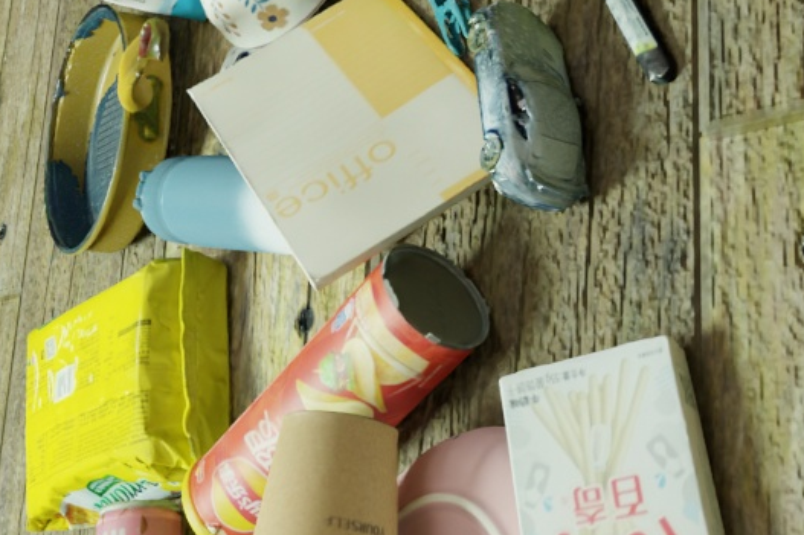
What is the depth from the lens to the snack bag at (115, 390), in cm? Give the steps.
Edges: (153, 260), (153, 501)
Actual size parallel to the image plane ≈ 17.1 cm
Apparent size = 501 − 260 = 241 px
Focal length ≈ 1400 px
Depth = focal length × actual size ÷ apparent size = 1400 × 17.1 ÷ 241 = 99.3 cm
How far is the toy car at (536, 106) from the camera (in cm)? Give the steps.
Edges: (516, 2), (542, 211)
Actual size parallel to the image plane ≈ 10.9 cm
Apparent size = √((542 − 516)² + (211 − 2)²) = 211 px
Depth = focal length × actual size ÷ apparent size = 1400 × 10.9 ÷ 211 = 72.3 cm
